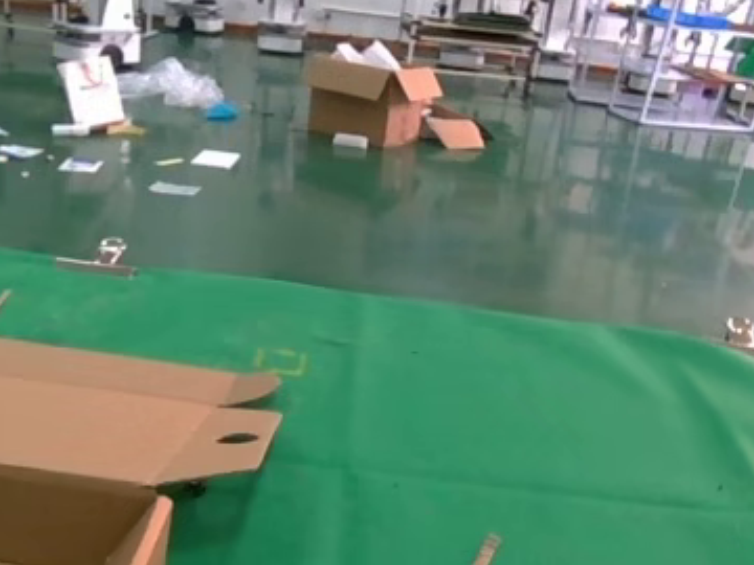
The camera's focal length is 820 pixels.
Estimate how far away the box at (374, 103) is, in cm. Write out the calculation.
Actual size ~ 57.1 cm
Edges: (310, 97), (421, 109)
Apparent size = sqrt((421 - 310)**2 + (109 - 97)**2) = 112 px
Distance = focal length * actual size / apparent size = 820 * 57.1 / 112 = 418.1 cm
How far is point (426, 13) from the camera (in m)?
5.657
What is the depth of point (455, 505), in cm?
48.5
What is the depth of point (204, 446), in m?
0.451
